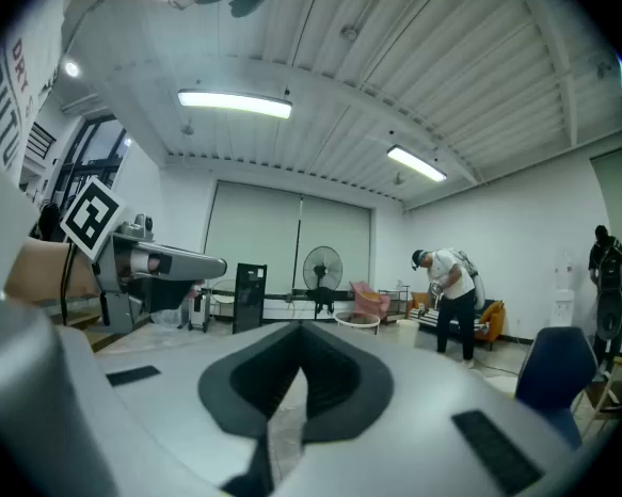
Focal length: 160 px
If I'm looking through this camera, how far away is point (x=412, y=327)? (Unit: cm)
~187.5 cm.
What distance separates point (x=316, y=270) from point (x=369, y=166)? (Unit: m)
~2.114 m.
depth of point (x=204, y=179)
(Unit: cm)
~256.6 cm.
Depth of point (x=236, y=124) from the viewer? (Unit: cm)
~178.8 cm.
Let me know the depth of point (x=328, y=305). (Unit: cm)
~308.8 cm.
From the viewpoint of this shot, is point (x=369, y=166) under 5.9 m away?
Yep.
